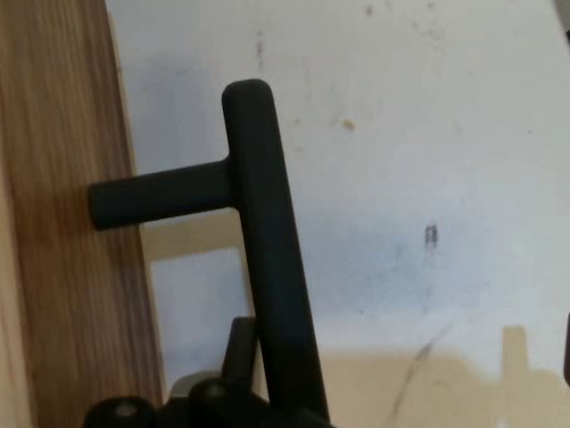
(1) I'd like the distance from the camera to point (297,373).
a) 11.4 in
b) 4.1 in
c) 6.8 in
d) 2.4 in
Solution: c
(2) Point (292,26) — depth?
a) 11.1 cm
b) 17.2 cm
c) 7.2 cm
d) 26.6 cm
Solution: d
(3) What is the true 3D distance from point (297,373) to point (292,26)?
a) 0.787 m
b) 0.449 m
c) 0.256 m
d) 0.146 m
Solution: d
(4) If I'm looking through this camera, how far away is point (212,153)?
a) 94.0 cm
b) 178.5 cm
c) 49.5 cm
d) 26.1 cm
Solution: d
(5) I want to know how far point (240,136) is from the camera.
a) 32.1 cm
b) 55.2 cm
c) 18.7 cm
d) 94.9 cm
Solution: c
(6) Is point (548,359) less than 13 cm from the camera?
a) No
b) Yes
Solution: a
